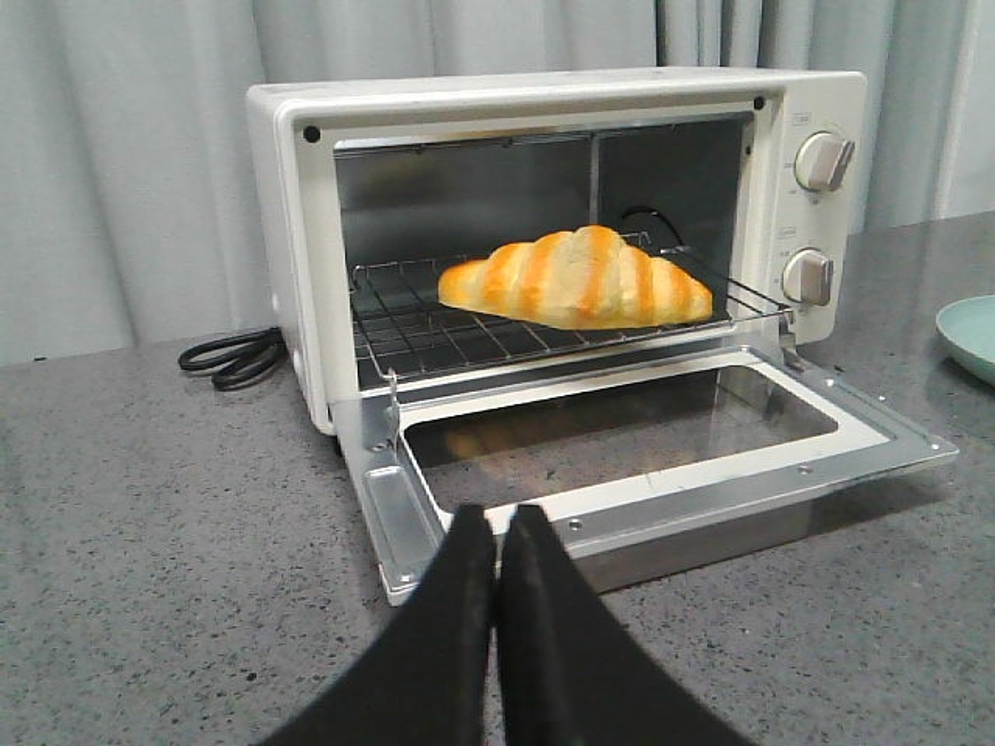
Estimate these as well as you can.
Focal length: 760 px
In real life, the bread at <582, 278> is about 14.3 cm long.
